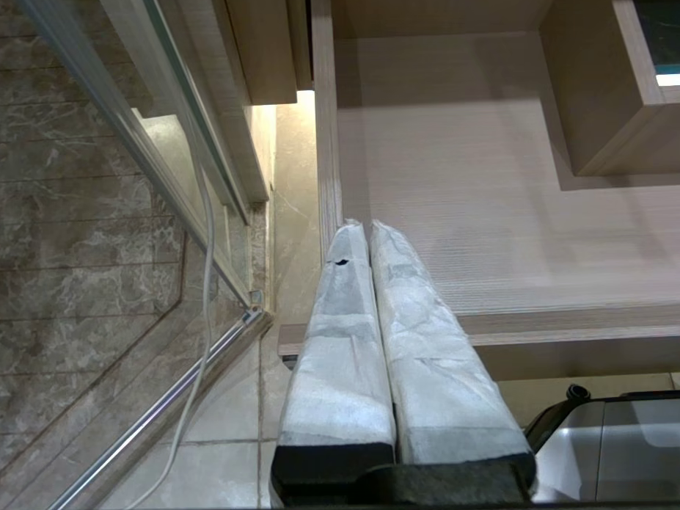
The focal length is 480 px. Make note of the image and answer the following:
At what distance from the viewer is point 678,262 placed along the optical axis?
46.9 cm

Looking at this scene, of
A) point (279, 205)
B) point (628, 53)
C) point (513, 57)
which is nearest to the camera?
point (628, 53)

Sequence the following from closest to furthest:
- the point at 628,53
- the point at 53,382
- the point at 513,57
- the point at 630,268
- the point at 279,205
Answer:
the point at 628,53 < the point at 630,268 < the point at 513,57 < the point at 53,382 < the point at 279,205

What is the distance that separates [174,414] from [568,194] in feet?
1.797

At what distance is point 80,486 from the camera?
57.3 cm

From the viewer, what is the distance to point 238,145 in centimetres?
58.4

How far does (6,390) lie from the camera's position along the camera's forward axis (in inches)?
24.54

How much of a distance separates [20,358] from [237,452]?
335 mm

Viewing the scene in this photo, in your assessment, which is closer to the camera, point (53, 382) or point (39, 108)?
point (53, 382)

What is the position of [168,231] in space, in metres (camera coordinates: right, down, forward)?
(-0.273, -0.035, 0.728)

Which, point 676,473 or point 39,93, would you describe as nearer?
point 676,473

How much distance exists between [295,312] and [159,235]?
247mm

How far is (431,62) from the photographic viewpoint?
0.550 metres

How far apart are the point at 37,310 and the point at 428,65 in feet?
2.076

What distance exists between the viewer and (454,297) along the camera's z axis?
0.455 meters

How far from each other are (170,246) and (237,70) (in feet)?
1.066

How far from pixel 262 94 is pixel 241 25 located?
4.09 inches

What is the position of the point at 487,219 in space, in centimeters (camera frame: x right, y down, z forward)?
(14.6, -3.4, 48.3)

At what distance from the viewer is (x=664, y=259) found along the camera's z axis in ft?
1.543

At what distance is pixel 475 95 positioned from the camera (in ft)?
1.752

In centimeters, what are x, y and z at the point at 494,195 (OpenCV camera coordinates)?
(15.6, -6.0, 49.2)

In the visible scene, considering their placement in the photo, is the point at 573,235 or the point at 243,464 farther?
the point at 243,464

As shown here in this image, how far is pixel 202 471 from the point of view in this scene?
2.013ft
